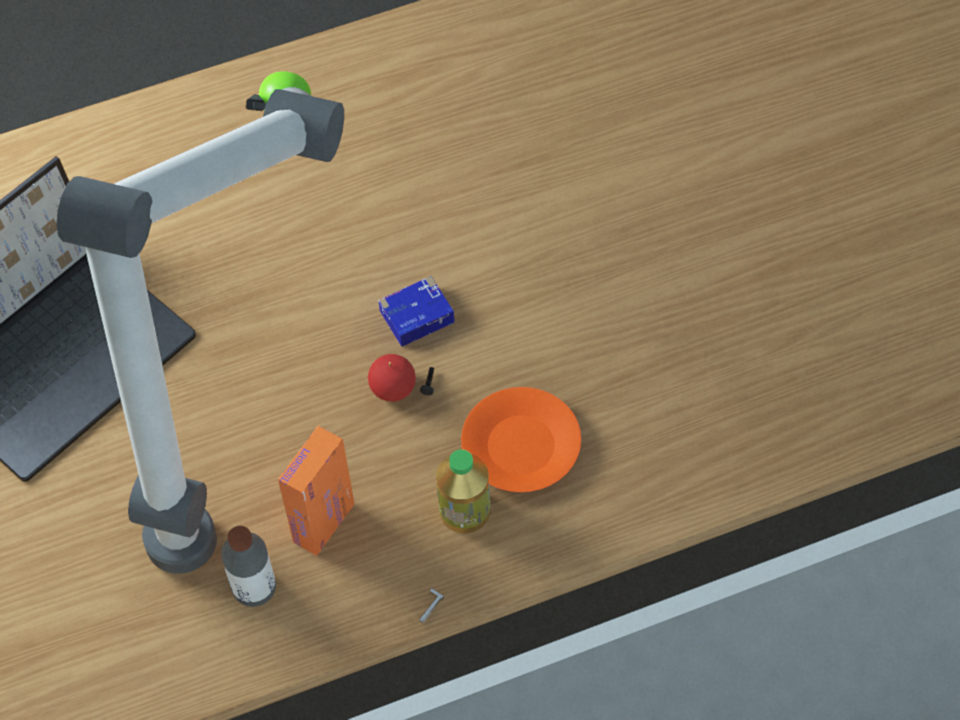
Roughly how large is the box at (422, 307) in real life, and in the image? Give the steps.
Actual size: about 8.7 cm
Edges: (388, 324), (444, 298)
Apparent size = sqrt((444 - 388)^2 + (324 - 298)^2) = 62 px
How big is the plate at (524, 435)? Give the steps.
Actual size: about 13.6 cm
Edges: (487, 465), (565, 405)
Apparent size = sqrt((565 - 487)^2 + (465 - 405)^2) = 98 px
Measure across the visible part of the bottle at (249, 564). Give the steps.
Actual size: about 5.5 cm
Edges: (226, 572), (269, 559)
Apparent size = sqrt((269 - 226)^2 + (572 - 559)^2) = 45 px
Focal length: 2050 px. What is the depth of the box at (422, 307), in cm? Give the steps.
Depth = focal length * actual size / apparent size = 2050 * 8.7 / 62 = 287.7 cm
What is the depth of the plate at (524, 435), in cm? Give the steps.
Depth = focal length * actual size / apparent size = 2050 * 13.6 / 98 = 284.5 cm
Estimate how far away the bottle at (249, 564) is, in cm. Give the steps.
Depth = focal length * actual size / apparent size = 2050 * 5.5 / 45 = 250.6 cm
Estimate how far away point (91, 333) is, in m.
2.874
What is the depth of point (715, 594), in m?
2.023
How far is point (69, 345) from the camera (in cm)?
286.3
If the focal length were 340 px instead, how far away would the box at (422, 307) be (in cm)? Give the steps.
Depth = focal length * actual size / apparent size = 340 * 8.7 / 62 = 47.7 cm
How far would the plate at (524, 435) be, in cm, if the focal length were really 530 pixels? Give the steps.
Depth = focal length * actual size / apparent size = 530 * 13.6 / 98 = 73.6 cm
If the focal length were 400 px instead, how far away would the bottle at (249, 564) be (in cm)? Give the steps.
Depth = focal length * actual size / apparent size = 400 * 5.5 / 45 = 48.9 cm
